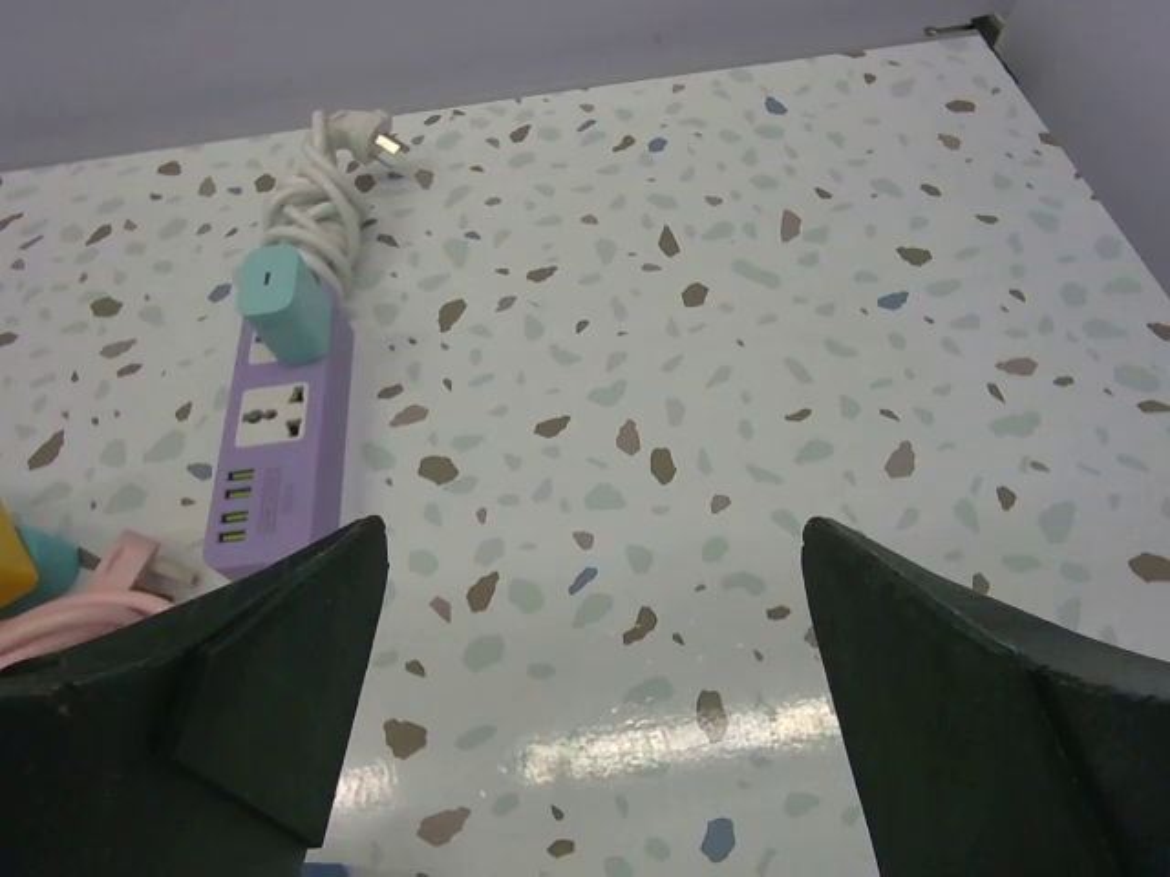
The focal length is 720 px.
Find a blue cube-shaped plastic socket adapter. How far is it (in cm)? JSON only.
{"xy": [282, 300], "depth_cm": 33.0}
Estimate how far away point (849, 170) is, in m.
0.46
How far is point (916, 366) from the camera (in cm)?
37.8
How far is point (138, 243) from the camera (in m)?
0.46
